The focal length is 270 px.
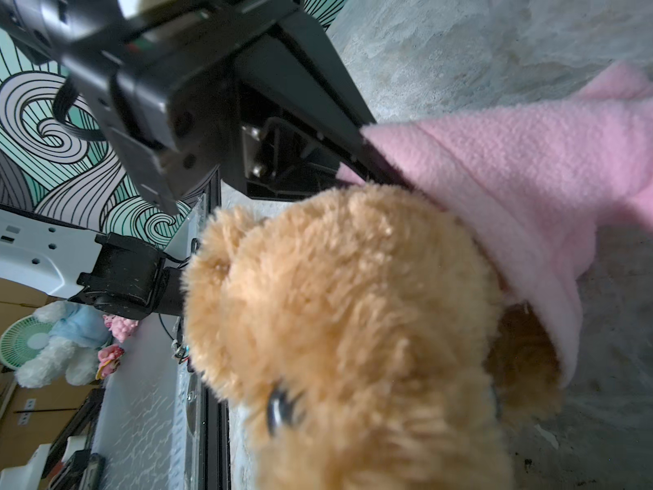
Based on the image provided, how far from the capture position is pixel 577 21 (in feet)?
0.563

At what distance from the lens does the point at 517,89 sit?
0.626 ft

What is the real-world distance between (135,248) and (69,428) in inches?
26.69

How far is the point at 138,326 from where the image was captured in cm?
69.7

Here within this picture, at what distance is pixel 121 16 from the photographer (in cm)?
10.4

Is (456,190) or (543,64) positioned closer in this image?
(456,190)

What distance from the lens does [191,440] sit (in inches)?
14.35

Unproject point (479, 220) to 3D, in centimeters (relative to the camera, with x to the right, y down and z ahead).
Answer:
(4.3, -0.6, 7.2)

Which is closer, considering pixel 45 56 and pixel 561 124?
pixel 561 124

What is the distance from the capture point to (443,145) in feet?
0.280

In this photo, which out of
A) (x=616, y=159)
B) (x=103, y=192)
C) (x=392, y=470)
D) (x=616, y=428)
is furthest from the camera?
(x=103, y=192)

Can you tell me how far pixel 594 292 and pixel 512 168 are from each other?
0.107 metres

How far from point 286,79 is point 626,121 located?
10.4 cm

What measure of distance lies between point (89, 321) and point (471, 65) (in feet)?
3.163

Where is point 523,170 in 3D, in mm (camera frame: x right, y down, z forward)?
(59, -21, 75)

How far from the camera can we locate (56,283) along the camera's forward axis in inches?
12.78

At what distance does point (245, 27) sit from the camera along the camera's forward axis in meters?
0.099
